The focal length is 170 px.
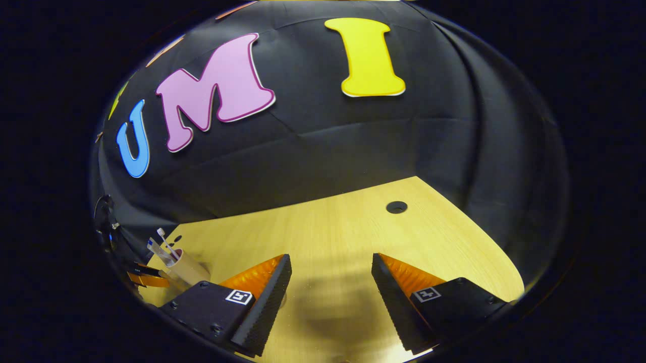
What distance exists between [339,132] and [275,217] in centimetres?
32.6

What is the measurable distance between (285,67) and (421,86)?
0.347 m

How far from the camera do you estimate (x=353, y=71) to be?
27.9 cm

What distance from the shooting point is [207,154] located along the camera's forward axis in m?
0.354

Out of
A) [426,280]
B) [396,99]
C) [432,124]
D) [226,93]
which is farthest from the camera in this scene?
[432,124]

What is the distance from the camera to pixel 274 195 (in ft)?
1.561

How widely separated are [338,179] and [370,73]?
0.340 meters

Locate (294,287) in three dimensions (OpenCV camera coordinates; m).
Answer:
(-0.051, 0.201, 0.229)

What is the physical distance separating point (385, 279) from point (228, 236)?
1.558 feet

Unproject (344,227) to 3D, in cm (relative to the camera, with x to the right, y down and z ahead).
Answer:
(4.8, 10.5, 35.4)

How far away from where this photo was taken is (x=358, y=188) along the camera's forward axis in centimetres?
48.6

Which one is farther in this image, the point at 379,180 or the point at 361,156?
the point at 379,180

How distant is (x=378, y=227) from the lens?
0.323m

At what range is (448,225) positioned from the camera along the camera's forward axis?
0.253 m

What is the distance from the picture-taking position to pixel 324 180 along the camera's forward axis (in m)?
0.457

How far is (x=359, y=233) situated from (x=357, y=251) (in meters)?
0.054

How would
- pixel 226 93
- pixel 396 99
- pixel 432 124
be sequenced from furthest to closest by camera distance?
pixel 432 124, pixel 396 99, pixel 226 93

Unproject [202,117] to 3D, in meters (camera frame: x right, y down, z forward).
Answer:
(-0.307, -0.198, 0.287)

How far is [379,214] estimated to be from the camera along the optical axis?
36.2 cm

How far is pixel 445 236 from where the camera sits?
231mm

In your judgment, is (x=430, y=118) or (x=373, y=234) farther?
(x=430, y=118)

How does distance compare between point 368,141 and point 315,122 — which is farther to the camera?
point 368,141

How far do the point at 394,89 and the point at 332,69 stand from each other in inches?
6.36
